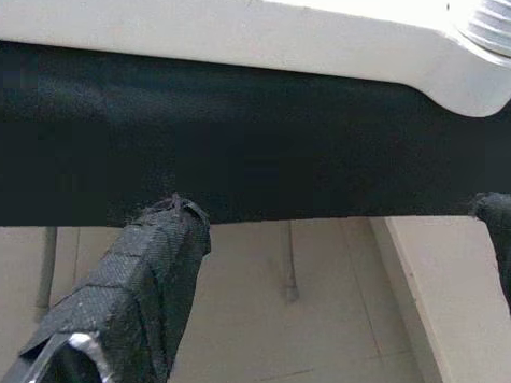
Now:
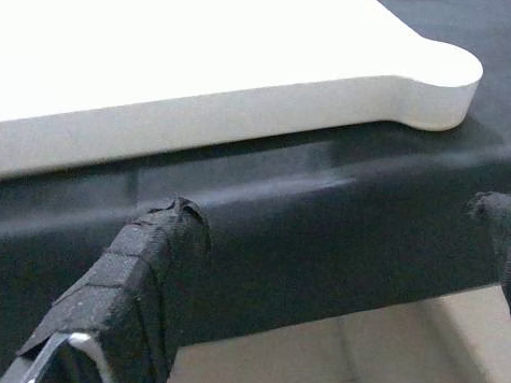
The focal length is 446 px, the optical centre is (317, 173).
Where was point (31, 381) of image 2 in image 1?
on the gripper
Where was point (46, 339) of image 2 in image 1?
on the gripper
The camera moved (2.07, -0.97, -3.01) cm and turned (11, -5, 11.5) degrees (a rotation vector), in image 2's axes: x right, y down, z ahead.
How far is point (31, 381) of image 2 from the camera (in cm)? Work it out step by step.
Match in image 1: it moves with the camera, so can't triangulate
Estimated depth ≈ 5.5 cm
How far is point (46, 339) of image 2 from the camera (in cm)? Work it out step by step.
Match in image 1: it moves with the camera, so can't triangulate
Estimated depth ≈ 5.9 cm
